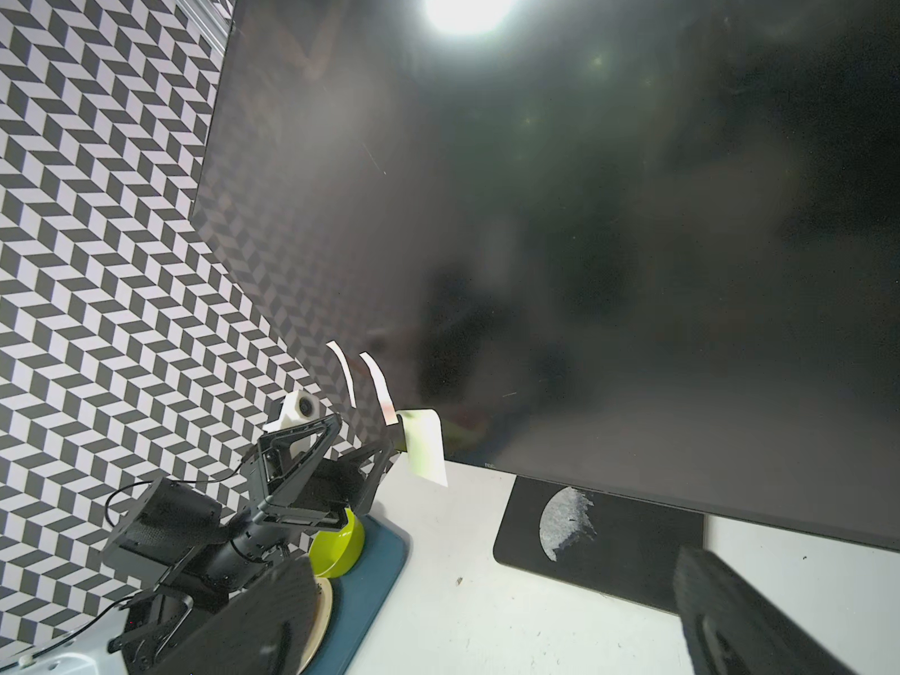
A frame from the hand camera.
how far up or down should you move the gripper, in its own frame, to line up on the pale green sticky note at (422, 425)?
down 0.136 m
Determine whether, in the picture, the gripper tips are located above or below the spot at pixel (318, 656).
above
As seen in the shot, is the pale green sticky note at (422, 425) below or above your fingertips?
above
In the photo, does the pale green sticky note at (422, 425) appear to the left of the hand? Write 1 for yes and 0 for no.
1
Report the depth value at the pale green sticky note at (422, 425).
0.363 m
